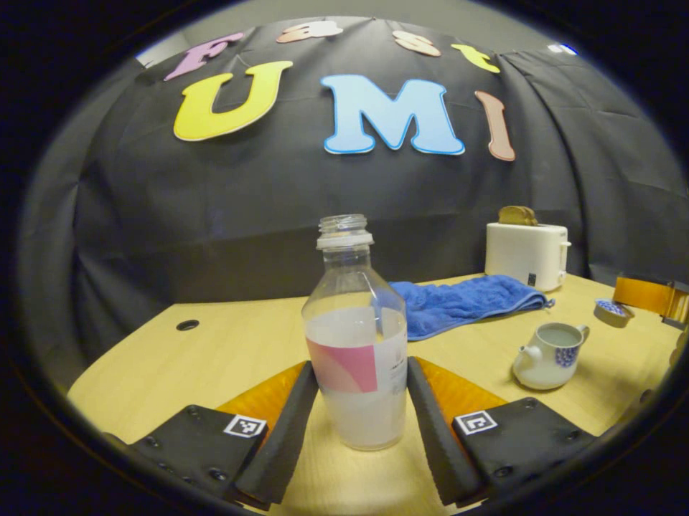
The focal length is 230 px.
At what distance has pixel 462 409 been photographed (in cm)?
6.6

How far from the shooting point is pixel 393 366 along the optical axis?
0.104 m

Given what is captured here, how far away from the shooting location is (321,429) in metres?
0.158

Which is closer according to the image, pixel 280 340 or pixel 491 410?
pixel 491 410

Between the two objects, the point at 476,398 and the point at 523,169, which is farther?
the point at 523,169

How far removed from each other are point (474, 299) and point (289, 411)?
1.322 ft

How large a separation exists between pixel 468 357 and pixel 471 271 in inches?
16.48

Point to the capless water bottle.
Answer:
(356, 337)

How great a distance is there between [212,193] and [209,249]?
15.8 cm

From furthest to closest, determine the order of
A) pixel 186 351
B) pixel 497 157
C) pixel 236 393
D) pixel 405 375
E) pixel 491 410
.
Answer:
pixel 497 157
pixel 186 351
pixel 236 393
pixel 405 375
pixel 491 410

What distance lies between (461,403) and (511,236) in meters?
0.554

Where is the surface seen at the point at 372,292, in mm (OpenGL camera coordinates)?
(13, -19, -106)

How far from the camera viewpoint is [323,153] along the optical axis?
0.491 meters

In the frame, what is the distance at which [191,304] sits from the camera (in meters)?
0.519

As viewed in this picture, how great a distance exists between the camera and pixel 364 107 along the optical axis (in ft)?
1.553

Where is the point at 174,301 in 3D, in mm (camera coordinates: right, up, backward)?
(-496, -137, -520)

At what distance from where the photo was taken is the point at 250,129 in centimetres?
45.7

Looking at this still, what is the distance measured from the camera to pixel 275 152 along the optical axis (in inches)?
18.82
